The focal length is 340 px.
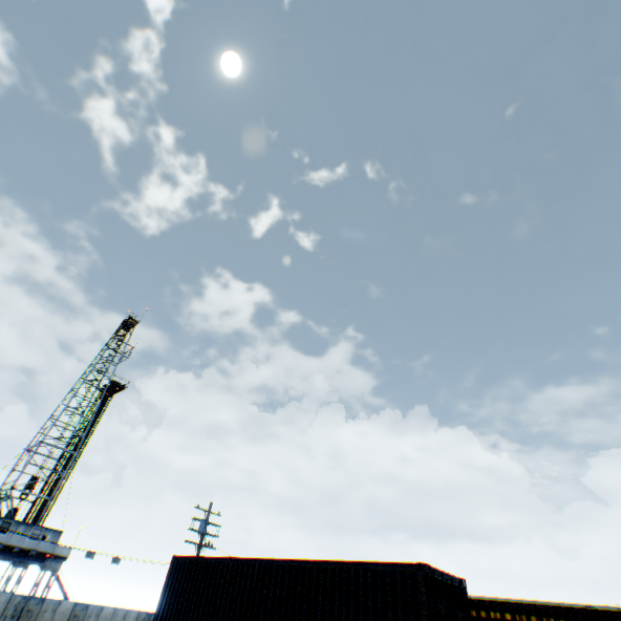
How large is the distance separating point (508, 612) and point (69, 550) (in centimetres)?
3889

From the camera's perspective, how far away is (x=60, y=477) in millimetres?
38934

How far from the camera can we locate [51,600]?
87.3 feet

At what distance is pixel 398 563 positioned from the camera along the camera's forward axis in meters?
9.22

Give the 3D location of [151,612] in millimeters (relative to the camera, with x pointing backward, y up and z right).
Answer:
(-31501, -29393, -15431)

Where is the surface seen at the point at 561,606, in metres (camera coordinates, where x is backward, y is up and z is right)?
(-12.18, -10.75, 8.98)

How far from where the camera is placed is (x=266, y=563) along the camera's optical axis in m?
11.8

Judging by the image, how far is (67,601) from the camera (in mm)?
27313

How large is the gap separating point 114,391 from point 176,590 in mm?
37559

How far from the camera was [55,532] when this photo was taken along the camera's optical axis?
1218 inches

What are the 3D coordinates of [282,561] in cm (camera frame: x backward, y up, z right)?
(-1144, -878, -99)

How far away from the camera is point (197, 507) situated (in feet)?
74.0

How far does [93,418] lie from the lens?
4078cm

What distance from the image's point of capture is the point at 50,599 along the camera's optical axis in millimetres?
26594
